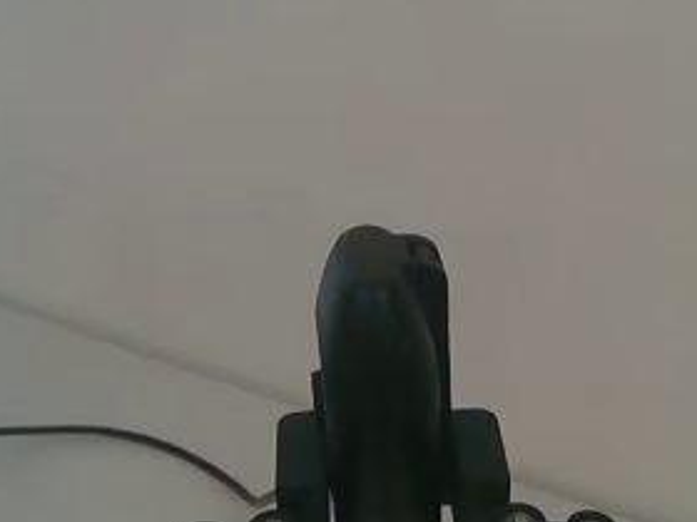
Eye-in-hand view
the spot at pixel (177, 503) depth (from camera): 19.9 inches.
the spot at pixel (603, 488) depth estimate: 20.5 inches.
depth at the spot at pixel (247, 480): 20.6 inches.
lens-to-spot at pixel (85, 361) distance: 25.5 inches.
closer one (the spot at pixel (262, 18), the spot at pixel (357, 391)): The spot at pixel (357, 391).
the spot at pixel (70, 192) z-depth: 26.5 inches.
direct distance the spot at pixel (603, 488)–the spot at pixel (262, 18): 12.3 inches.
